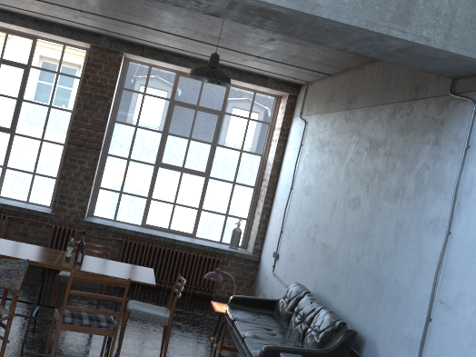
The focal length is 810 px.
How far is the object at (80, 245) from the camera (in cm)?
868.3
